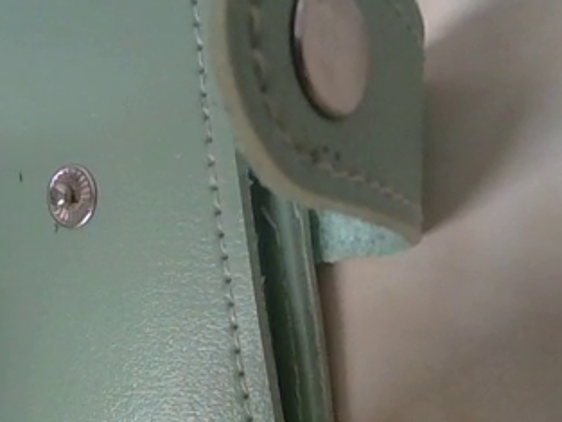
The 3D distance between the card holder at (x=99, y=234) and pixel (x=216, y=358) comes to 0.025 m.
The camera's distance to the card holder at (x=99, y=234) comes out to 0.098 m.
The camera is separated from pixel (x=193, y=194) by 0.090 m.
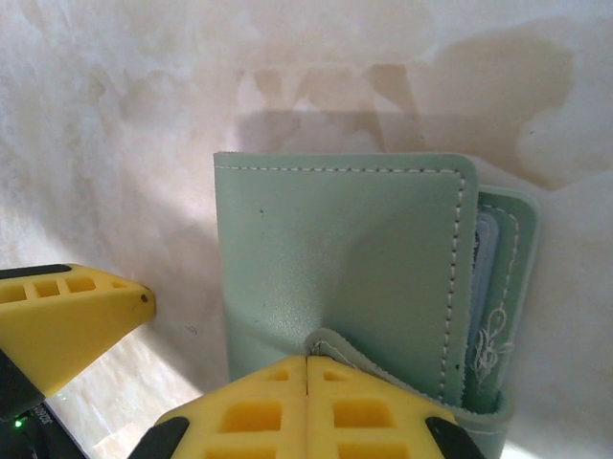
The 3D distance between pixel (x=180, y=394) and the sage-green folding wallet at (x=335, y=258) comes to 0.127 m.
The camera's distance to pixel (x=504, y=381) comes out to 0.084 m.
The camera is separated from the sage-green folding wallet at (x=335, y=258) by 0.089 m.
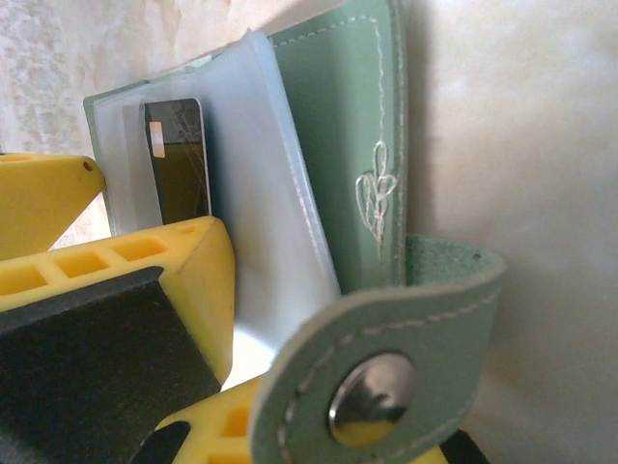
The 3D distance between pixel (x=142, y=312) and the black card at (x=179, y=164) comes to 0.055 m.
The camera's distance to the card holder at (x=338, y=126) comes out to 0.074 m.
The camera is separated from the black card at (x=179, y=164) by 0.110 m.
